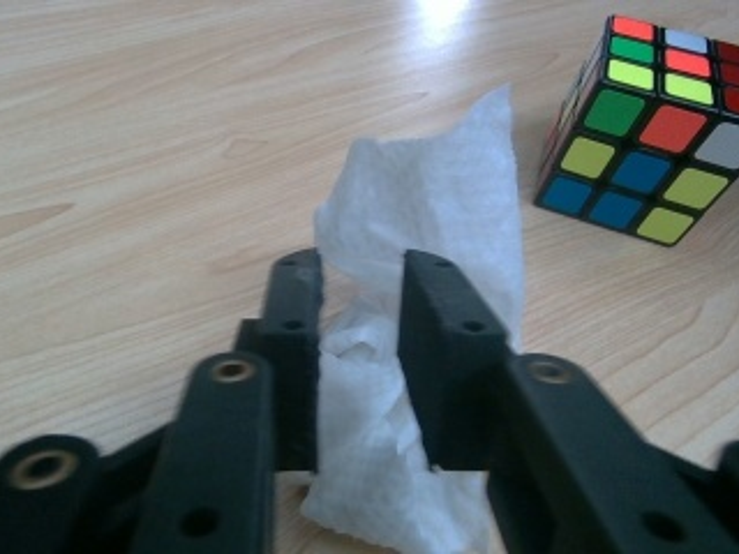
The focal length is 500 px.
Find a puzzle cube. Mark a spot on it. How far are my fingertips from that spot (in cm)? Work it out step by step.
Where the fingertips would meet: pixel (356, 310), depth ~ 11.4 cm
Puzzle cube: pixel (668, 118), depth ~ 16.4 cm
Forward = object depth - fingertip depth = 16.4 - 11.4 = 5.0 cm
Right of the fingertips ~ 10.7 cm
Down from the fingertips ~ -6.0 cm
Straight-line distance = sqrt(forward**2 + right**2 + down**2) = sqrt(5.0**2 + 10.7**2 + (-6.0)**2) = 13.2 cm
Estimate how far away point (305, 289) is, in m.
0.086
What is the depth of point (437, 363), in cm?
7.5
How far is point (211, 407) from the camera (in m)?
0.062
